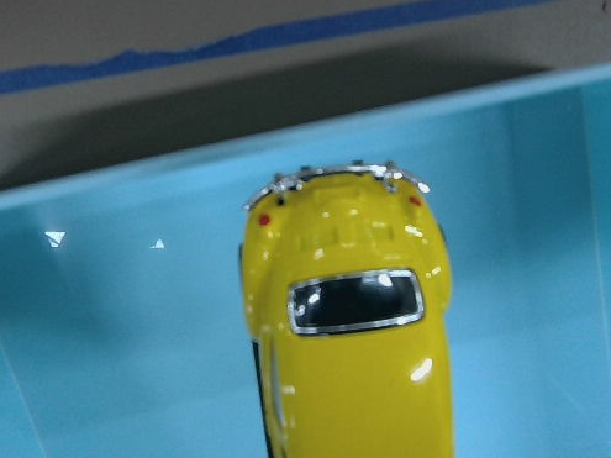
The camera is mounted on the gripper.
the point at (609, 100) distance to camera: 10.6 inches
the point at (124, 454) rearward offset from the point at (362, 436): 7.6 inches
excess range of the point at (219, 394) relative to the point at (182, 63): 1.7 inches
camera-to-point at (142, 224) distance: 11.1 inches
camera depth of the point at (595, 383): 12.6 inches
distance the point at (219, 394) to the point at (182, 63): 6.8 inches
